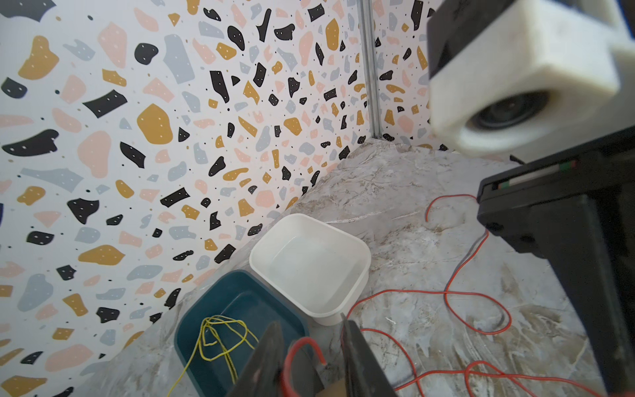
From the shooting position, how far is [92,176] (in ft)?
1.253

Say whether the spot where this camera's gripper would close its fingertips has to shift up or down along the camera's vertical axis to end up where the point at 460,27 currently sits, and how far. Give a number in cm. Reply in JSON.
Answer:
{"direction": "up", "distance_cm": 9.9}

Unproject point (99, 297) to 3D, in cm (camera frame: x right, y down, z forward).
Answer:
(-42.5, 16.1, 44.1)

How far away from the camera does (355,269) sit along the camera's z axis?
45.9cm

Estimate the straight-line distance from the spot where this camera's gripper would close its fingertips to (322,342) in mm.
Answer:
332

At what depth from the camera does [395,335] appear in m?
0.360

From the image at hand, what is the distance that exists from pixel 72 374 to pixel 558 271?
0.745m

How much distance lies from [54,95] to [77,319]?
376 mm

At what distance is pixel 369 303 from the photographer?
40.8 cm

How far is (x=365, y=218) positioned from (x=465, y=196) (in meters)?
0.231

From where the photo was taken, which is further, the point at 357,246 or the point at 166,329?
the point at 166,329

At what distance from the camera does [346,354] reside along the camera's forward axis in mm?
76

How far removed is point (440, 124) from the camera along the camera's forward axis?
0.250ft

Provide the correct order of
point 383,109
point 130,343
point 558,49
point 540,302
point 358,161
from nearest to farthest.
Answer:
1. point 558,49
2. point 540,302
3. point 130,343
4. point 358,161
5. point 383,109

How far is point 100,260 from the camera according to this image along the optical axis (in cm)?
42.4

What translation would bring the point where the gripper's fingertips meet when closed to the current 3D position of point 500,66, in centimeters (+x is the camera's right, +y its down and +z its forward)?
(5.0, -8.6, -3.5)

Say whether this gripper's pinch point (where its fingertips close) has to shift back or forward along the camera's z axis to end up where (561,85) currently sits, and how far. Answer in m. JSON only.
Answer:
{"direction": "back", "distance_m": 0.035}

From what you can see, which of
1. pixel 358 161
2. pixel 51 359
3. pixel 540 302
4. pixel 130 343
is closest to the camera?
pixel 540 302

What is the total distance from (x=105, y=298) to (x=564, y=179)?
0.659 meters

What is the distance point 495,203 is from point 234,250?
60.2 centimetres

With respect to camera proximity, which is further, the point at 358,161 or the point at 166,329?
the point at 358,161

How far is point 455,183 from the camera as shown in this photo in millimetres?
554

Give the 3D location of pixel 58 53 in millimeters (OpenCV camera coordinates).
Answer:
(-366, -210, 320)

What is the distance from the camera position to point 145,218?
45.3 centimetres

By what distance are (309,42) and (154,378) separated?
775 mm

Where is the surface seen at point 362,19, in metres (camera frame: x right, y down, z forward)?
(0.145, -0.521, 0.652)

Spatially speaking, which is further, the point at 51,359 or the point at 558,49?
the point at 51,359
